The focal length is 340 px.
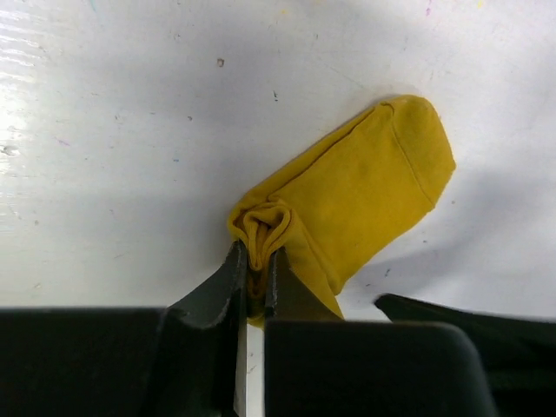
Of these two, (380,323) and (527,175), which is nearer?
(380,323)

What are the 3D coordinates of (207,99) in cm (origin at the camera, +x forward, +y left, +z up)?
(12.6, 2.6, 4.1)

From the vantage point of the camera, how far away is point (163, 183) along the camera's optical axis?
134 mm

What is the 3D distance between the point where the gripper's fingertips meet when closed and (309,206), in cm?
3.3

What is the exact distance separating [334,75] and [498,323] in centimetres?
13.9

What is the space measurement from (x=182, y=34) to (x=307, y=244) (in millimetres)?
103

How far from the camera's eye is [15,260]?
0.12 metres

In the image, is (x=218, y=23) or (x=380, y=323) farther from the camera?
(x=218, y=23)

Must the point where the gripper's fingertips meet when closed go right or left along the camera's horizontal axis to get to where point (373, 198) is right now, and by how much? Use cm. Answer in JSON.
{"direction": "right", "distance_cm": 5.7}

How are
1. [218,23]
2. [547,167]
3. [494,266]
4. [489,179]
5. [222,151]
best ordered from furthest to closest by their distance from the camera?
1. [494,266]
2. [547,167]
3. [489,179]
4. [222,151]
5. [218,23]

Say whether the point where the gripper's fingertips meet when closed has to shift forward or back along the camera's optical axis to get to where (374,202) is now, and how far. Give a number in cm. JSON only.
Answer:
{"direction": "forward", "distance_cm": 3.3}

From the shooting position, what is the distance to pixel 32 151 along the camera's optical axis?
110 millimetres

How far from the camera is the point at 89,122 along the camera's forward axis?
0.11 metres

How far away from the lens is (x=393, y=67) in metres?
0.15

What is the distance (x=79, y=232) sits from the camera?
0.13 metres

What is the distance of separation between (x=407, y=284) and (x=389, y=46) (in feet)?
0.54

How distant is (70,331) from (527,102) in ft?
0.85

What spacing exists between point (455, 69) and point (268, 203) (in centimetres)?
11.8

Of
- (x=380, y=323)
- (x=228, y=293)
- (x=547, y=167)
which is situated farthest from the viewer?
(x=547, y=167)

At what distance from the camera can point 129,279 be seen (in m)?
0.15

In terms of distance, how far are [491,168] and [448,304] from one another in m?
0.13

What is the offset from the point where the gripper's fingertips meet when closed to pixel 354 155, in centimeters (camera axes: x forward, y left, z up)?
(1.4, -4.3, 4.4)

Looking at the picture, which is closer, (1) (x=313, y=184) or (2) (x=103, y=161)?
(2) (x=103, y=161)

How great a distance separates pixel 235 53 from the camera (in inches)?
4.85

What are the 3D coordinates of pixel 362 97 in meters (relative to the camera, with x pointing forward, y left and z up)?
(0.155, -0.039, 0.052)

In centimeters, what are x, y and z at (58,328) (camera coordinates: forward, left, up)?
(3.3, 2.1, -1.2)

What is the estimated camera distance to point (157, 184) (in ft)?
0.44
